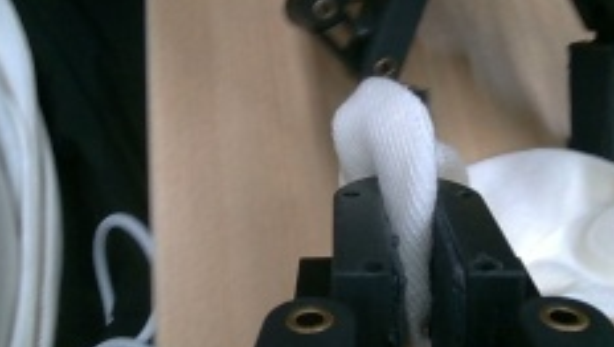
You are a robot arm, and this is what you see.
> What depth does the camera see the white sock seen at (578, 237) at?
~16.0 cm
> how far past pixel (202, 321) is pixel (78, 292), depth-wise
~4.8 cm
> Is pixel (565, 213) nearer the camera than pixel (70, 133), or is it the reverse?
pixel (565, 213)
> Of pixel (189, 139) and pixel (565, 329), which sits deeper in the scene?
pixel (189, 139)
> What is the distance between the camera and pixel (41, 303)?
~19.5 cm
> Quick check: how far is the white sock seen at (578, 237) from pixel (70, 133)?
~18.5 cm
